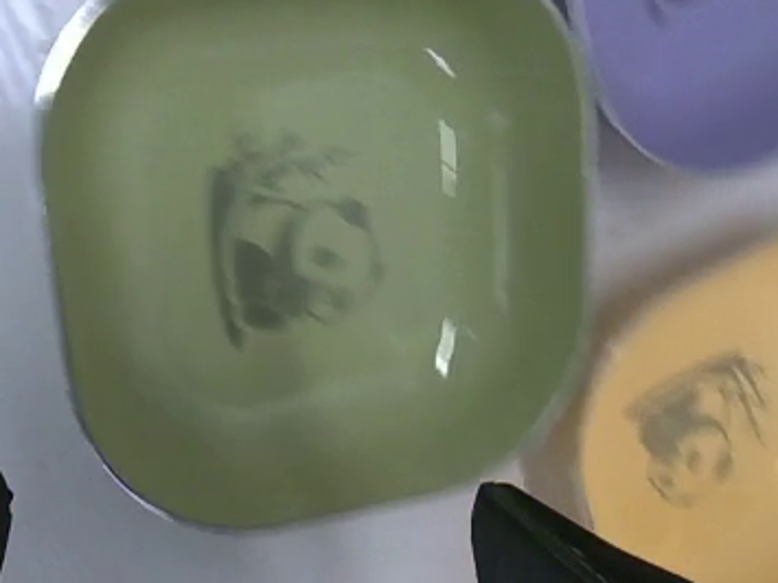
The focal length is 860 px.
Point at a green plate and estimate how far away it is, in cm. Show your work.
Position in the image: (316, 154)
Endpoints: (54, 260), (585, 202)
Span in the image = sqrt((585 - 54)^2 + (260 - 202)^2) = 534 px
Actual span ≈ 14.3 cm
Distance from the camera = focal length * actual span / span in the image = 860 * 14.3 / 534 = 23.0 cm
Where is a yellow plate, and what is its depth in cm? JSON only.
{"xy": [774, 421], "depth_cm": 31.1}
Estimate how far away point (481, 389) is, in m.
0.259
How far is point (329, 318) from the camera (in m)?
0.256
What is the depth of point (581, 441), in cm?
25.3
